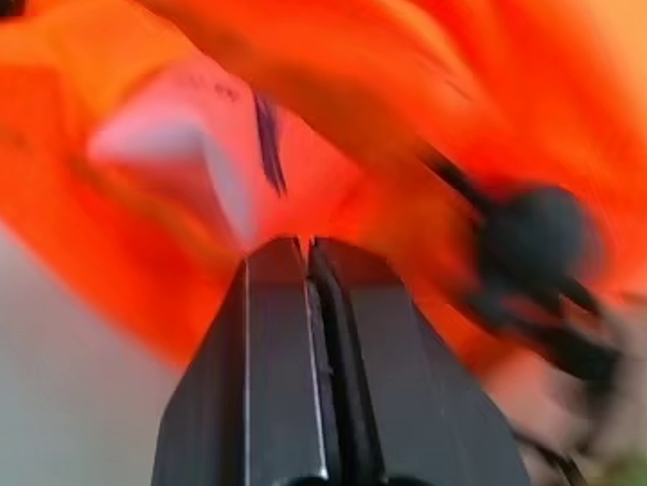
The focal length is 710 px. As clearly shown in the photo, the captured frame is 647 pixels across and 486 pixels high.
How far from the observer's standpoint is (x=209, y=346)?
73mm

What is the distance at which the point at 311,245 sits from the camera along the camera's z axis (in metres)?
0.086

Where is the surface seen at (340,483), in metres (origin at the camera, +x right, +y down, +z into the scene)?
(0.001, 0.020, 0.061)

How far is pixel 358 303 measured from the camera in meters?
0.074

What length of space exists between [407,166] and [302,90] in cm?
1.6

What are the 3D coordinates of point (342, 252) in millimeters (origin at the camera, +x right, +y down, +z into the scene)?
(2, 1, 84)

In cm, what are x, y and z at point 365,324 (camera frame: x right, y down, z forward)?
(0.4, 0.8, 7.1)

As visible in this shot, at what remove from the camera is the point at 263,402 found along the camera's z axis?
6.4cm

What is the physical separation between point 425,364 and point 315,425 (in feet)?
0.041

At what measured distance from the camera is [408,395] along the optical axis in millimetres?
65

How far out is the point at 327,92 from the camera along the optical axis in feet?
0.291

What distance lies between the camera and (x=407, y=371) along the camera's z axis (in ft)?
0.221

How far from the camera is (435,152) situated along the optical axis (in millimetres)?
89

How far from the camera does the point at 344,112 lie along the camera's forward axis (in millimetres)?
89
